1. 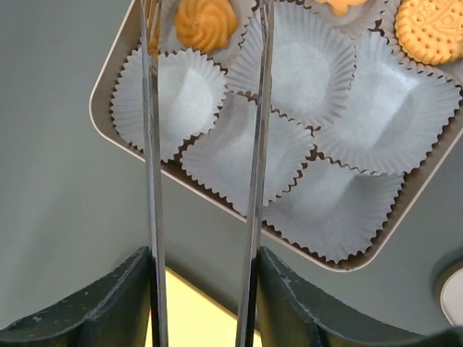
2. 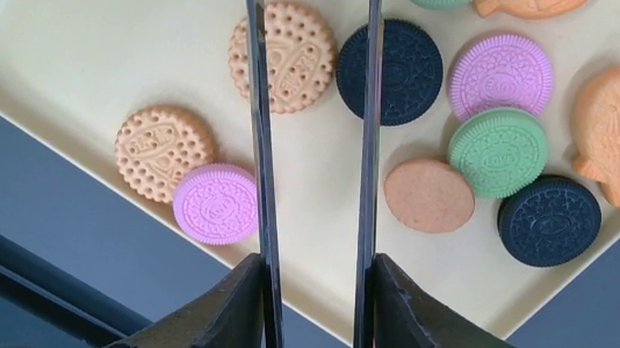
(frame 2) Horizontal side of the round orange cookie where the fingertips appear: right
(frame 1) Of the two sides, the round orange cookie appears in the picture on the right.
